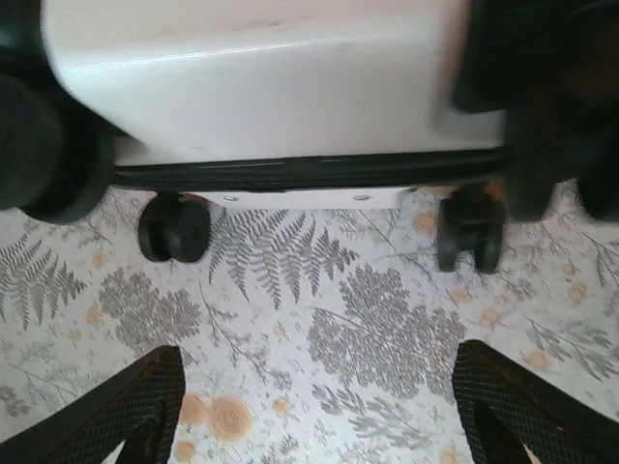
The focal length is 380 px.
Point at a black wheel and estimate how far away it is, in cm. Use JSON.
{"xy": [31, 128], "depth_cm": 14.0}
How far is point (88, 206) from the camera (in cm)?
16.3
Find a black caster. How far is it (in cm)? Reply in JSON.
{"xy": [175, 226], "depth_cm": 29.1}
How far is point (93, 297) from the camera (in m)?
0.390
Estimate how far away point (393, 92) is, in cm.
14.0
